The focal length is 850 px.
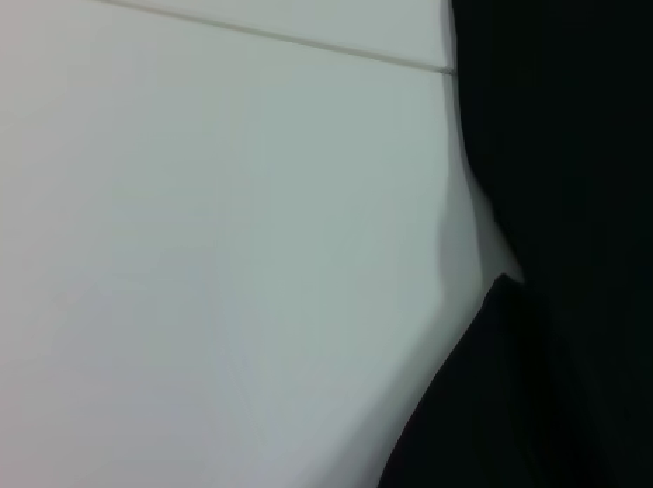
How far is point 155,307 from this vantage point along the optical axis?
23.1cm

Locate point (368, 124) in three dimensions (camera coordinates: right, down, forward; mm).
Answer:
(15, -42, 297)

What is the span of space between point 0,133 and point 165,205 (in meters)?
0.053

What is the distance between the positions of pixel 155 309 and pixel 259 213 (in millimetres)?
48

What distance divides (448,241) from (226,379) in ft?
0.296

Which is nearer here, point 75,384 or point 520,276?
point 75,384

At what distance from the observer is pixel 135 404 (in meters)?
0.213

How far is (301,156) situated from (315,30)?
6.4 cm

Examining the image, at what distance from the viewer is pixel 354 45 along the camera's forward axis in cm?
31.9

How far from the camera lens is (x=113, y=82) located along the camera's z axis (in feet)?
0.904

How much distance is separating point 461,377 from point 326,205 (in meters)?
0.069

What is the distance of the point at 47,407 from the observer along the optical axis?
0.676 ft

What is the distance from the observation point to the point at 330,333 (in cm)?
24.3

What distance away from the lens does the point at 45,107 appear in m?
0.262

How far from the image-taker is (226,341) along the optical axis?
231mm

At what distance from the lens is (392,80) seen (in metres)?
0.314

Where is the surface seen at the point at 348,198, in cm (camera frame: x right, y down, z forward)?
(0.7, -1.5, 27.5)

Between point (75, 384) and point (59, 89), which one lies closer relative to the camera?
point (75, 384)

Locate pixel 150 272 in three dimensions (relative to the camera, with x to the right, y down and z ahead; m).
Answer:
(-0.049, 0.008, 0.237)

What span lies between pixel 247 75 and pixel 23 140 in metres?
0.082

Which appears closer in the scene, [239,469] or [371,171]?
[239,469]
